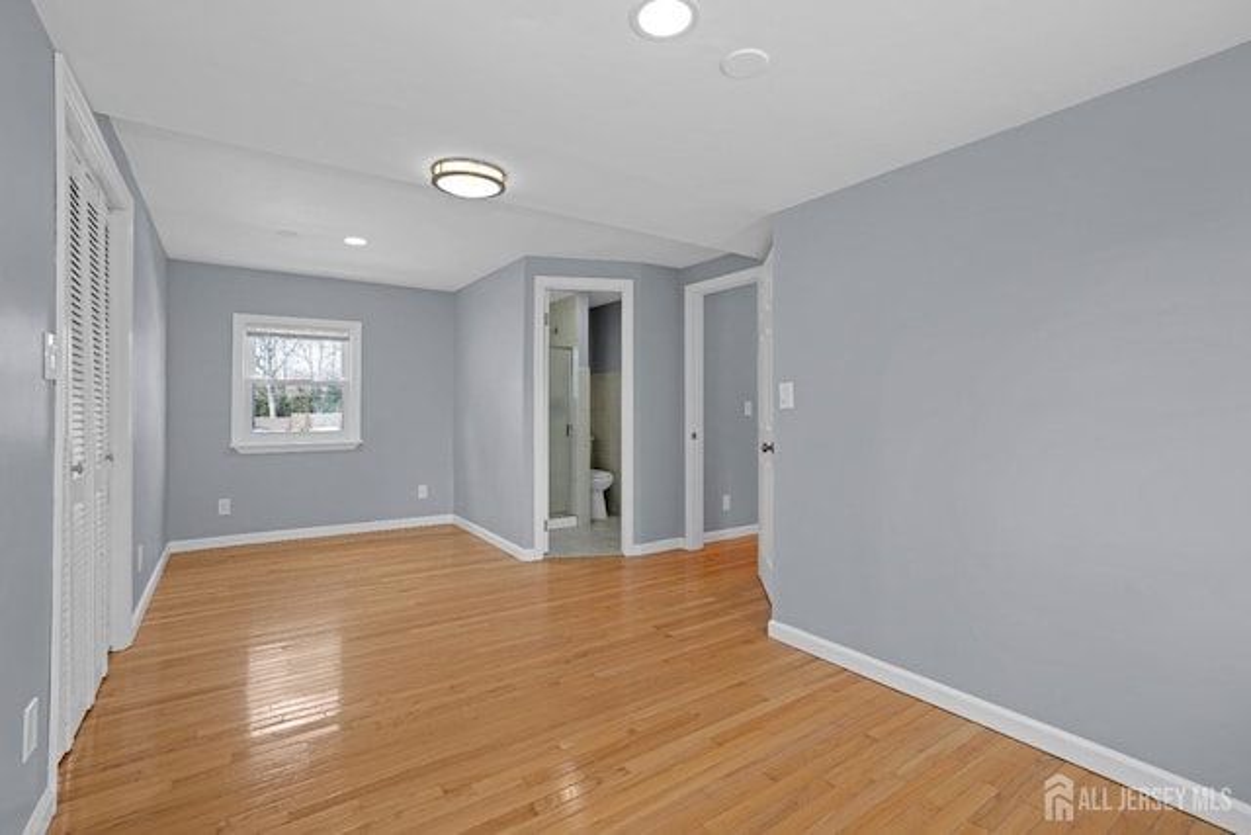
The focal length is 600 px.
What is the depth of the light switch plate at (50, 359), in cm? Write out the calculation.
Opposite edges: (50, 331), (50, 381)
Physical size ≈ 14.0 cm
Apparent size = 381 − 331 = 50 px
Depth = focal length × physical size / apparent size = 600 × 14.0 / 50 = 168.0 cm
